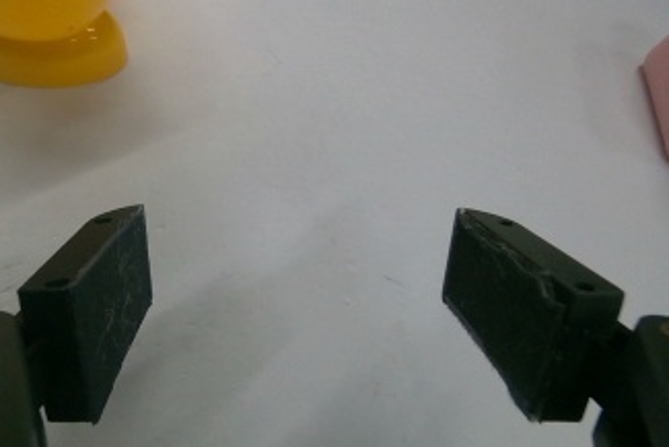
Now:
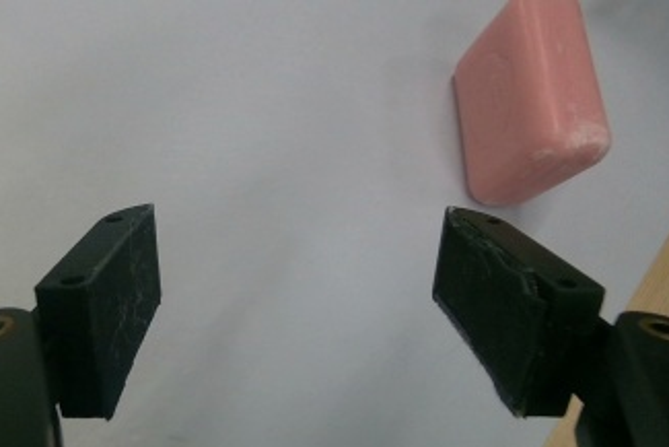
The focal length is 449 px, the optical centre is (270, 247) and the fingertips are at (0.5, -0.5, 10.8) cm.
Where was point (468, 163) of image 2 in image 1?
[664, 134]
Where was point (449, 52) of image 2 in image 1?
[634, 47]
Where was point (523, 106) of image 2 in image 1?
out of view
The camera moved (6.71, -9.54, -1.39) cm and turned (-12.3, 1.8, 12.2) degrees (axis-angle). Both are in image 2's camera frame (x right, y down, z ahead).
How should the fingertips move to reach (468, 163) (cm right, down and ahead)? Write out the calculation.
Match in image 1: (664, 134)
Lens distortion: small
With the camera's turn undone = (664, 134) rotated by (12.3, -1.8, -12.2) degrees = (633, -60)
Parallax in y = -60 - 163 = -223 px
Pixels from centre = -60 - 247 = -307 px
Depth = (focal length × move down - pixels from centre × move ahead) / parallax = (449 × (-9.54) - (-307) × (-1.39)) / (-223) = (-4283.46 - 426.73) / (-223) = -4710.19 / (-223) = 21.1 cm
Right of the camera = (x - centre x) × depth / focal length = (468 - 270) × 21.1 / 449 = 9.3 cm
Down from the camera = (y - centre y) × depth / focal length = (163 - 247) × 21.1 / 449 = -3.9 cm
From the fingertips = (right, down, depth) - fingertips = (9.3, -3.9, 21.1) - (0.5, -0.5, 10.8) = (8.8, -3.4, 10.3) cm
Between the fingers? no
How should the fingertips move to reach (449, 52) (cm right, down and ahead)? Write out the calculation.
Match in image 1: (634, 47)
Lens distortion: small
With the camera's turn undone = (634, 47) rotated by (12.3, -1.8, -12.2) degrees = (597, -161)
Parallax in y = -161 - 52 = -213 px
Pixels from centre = -161 - 247 = -408 px
Depth = (focal length × move down - pixels from centre × move ahead) / parallax = (449 × (-9.54) - (-408) × (-1.39)) / (-213) = (-4283.46 - 567.12) / (-213) = -4850.58 / (-213) = 22.8 cm
Right of the camera = (x - centre x) × depth / focal length = (449 - 270) × 22.8 / 449 = 9.1 cm
Down from the camera = (y - centre y) × depth / focal length = (52 - 247) × 22.8 / 449 = -9.9 cm
From the fingertips = (right, down, depth) - fingertips = (9.1, -9.9, 22.8) - (0.5, -0.5, 10.8) = (8.6, -9.4, 12.0) cm
Between the fingers? no
